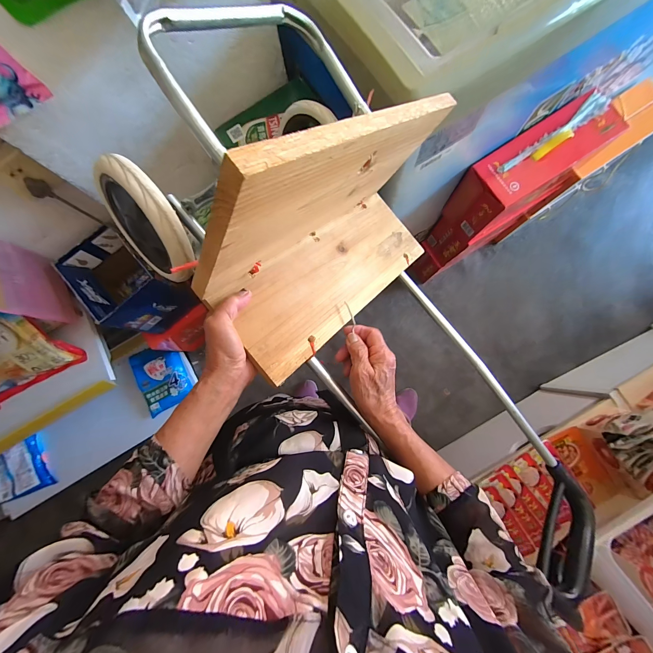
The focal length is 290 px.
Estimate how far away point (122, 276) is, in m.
0.787
